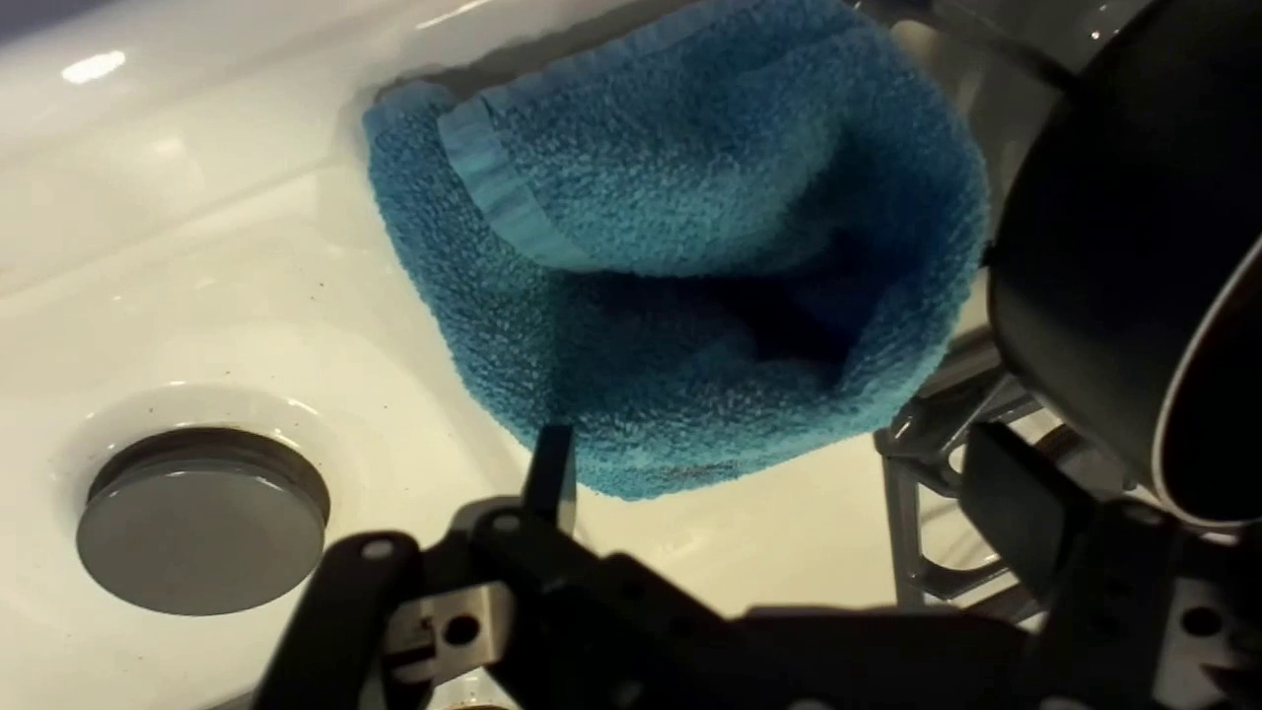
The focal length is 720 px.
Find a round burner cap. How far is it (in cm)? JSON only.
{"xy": [202, 543], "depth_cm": 26.8}
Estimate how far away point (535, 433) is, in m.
0.185
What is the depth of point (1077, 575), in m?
0.093
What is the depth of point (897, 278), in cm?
18.5
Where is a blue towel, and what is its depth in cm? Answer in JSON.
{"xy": [669, 228], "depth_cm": 18.5}
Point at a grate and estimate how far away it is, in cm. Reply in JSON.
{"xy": [898, 522], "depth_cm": 40.2}
